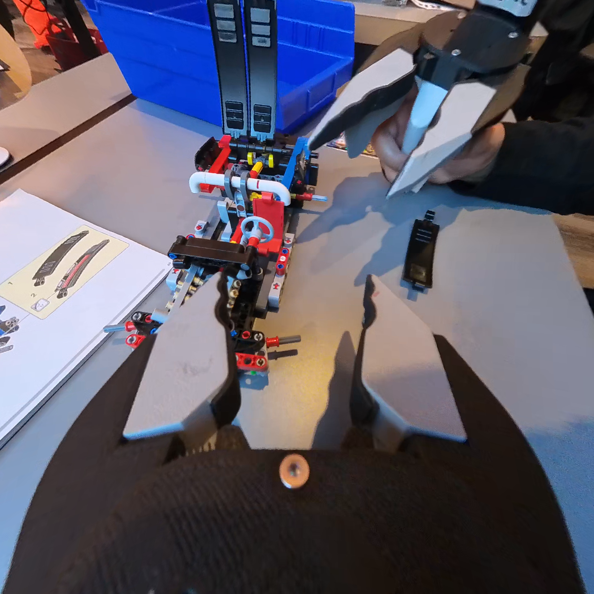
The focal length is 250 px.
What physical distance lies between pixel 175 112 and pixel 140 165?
14.0 centimetres

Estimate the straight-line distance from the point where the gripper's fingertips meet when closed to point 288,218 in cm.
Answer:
10.5

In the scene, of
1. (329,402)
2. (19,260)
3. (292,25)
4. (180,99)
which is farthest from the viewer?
(292,25)

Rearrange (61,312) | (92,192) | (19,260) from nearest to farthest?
(61,312)
(19,260)
(92,192)

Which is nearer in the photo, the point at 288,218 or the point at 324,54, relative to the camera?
the point at 288,218

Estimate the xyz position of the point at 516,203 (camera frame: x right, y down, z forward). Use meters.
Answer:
(0.244, -0.104, 0.277)

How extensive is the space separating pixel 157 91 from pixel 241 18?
0.262m

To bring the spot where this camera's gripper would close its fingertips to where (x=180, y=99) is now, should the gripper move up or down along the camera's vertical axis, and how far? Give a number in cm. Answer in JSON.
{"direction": "up", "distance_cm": 26.0}

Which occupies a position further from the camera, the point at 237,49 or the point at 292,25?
the point at 292,25

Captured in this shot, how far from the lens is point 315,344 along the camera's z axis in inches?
7.22

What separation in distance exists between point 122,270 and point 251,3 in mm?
217

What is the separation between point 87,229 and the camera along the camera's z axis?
0.765ft

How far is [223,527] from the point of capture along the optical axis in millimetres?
43

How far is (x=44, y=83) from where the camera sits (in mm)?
407

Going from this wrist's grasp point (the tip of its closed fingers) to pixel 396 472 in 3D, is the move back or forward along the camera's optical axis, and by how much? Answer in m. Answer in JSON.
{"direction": "back", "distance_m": 0.103}

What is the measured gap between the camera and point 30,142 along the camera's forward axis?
312mm

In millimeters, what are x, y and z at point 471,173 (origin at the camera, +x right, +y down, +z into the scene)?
(177, -125, 253)

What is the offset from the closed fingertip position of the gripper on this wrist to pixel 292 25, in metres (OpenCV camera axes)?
(-0.006, -0.397, 0.226)

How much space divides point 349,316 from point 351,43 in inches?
16.41

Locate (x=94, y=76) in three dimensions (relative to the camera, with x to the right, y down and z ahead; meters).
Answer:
(-0.348, -0.379, 0.429)

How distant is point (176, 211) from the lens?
25.5cm

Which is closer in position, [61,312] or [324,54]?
[61,312]

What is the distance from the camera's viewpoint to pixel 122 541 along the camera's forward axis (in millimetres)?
41

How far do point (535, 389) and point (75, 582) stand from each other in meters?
0.239

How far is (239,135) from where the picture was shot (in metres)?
0.226

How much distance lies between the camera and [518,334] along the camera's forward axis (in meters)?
0.194

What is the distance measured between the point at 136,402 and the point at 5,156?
0.415 metres
